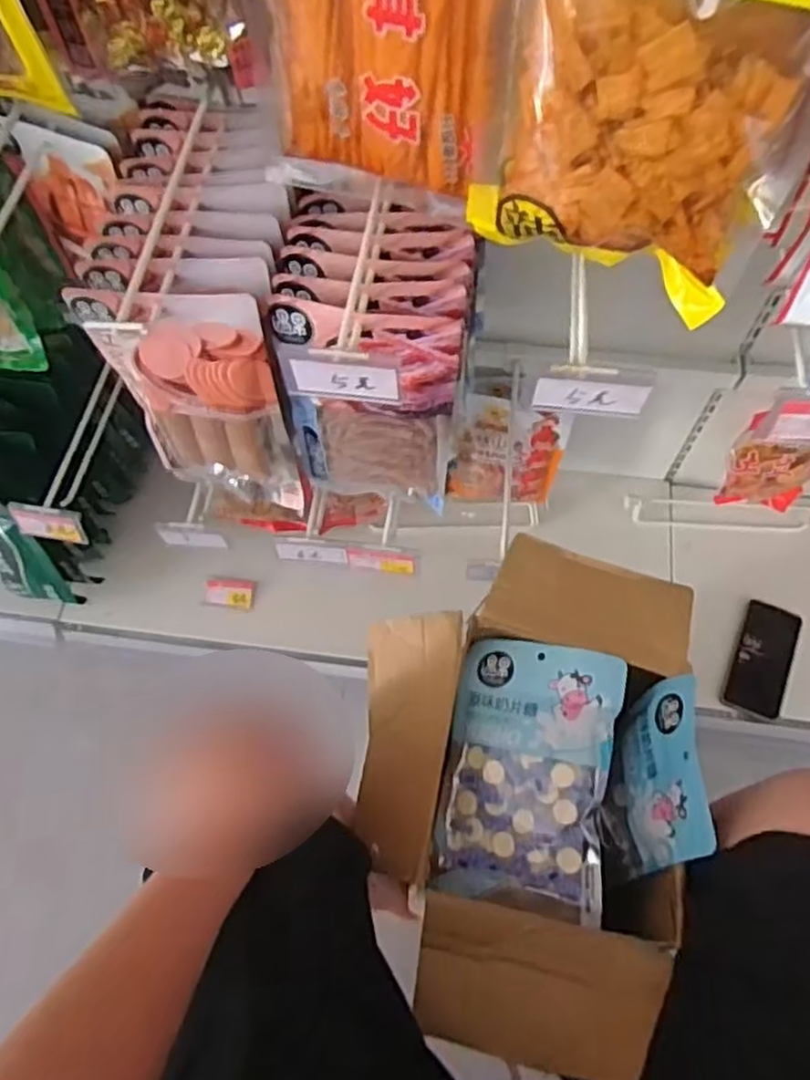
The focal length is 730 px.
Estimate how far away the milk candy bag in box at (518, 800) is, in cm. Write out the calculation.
Edge pixels: (543, 644), (515, 900)
Actual size parallel to the image plane ≈ 24.3 cm
Size in the image = √((543 - 515)² + (900 - 644)²) = 258 px
Distance = focal length · actual size / size in the image = 730 · 24.3 / 258 = 68.8 cm
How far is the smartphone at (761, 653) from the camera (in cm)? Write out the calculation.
Edge pixels: (776, 606), (747, 714)
Actual size parallel to the image plane ≈ 15.3 cm
Size in the image = √((776 - 747)² + (714 - 606)²) = 112 px
Distance = focal length · actual size / size in the image = 730 · 15.3 / 112 = 99.7 cm
